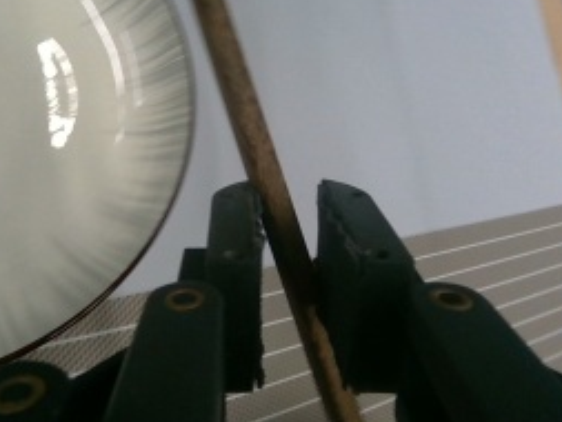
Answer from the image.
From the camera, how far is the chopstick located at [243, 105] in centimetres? 10.2 cm
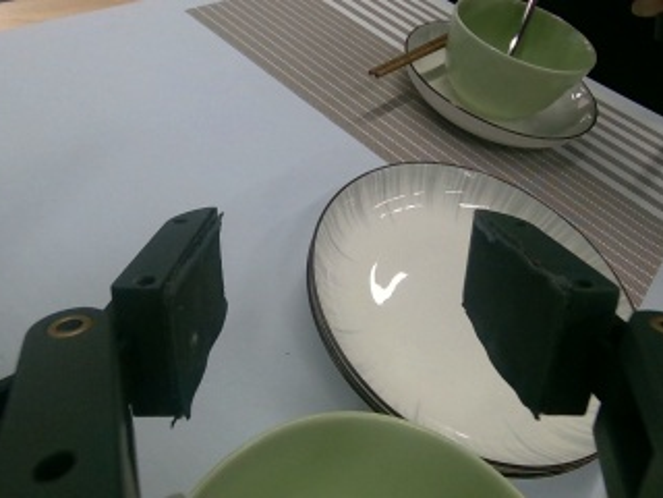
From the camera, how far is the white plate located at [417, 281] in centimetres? 26.7 cm
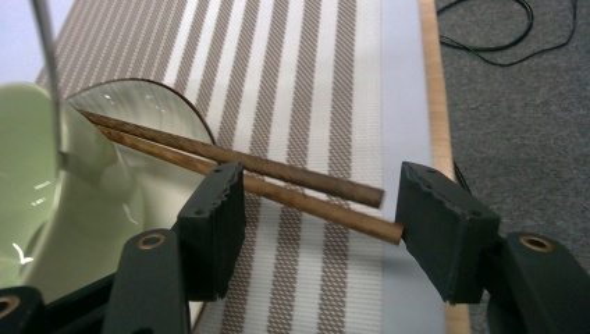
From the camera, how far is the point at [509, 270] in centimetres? 6.1 cm
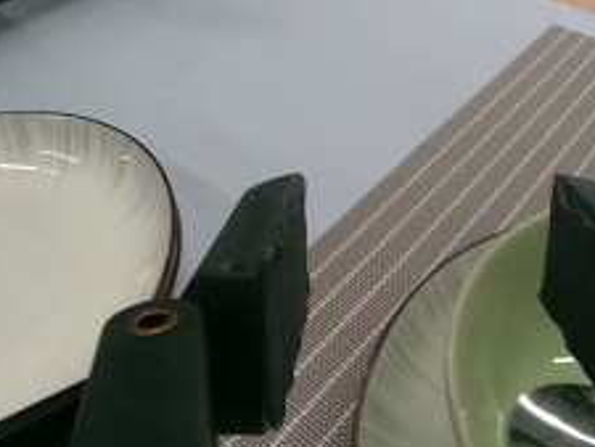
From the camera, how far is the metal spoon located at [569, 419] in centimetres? 17.1 cm
